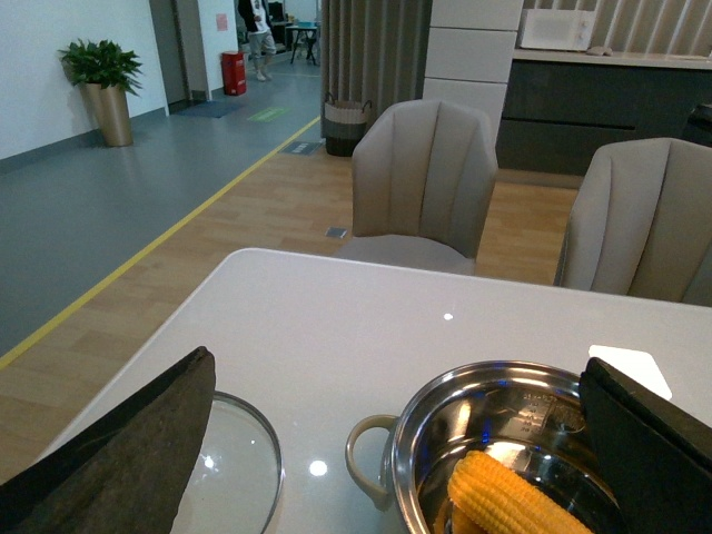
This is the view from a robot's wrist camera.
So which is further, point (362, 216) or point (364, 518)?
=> Farther: point (362, 216)
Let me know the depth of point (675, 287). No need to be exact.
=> I'd estimate 45 inches.
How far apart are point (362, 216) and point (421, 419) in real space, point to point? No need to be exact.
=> Roughly 49 inches.
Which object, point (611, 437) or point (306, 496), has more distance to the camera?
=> Point (306, 496) is further.
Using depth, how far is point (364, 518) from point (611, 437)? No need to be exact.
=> ~16 inches
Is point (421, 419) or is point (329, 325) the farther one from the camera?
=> Point (329, 325) is the more distant one.
